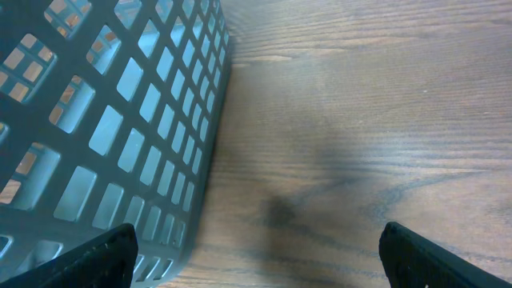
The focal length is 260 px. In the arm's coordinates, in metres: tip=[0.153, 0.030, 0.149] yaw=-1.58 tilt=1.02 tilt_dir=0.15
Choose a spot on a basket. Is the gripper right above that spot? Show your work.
Basket: pixel (114, 68)
Where the gripper would land: (299, 273)
Offset right in the picture ≈ -0.073 m
Offset up in the picture ≈ 0.084 m
Picture right, in the arm's axes = (cos(yaw), sin(yaw)) = (cos(-1.58), sin(-1.58)) = (-0.009, -1.000)
Picture up, in the arm's axes = (-sin(yaw), cos(yaw)) = (1.000, -0.009)
Move = offset right × picture right + offset up × picture up = -0.073 × (-0.009, -1.000) + 0.084 × (1.000, -0.009) = (0.085, 0.072) m
Target = tip + move = (0.153, 0.030) + (0.085, 0.072) = (0.238, 0.102) m
Distance to move = √(0.085² + 0.072²) = 0.111 m
Lined up (within 0.02 m)? 0.111 ≥ 0.02, so no
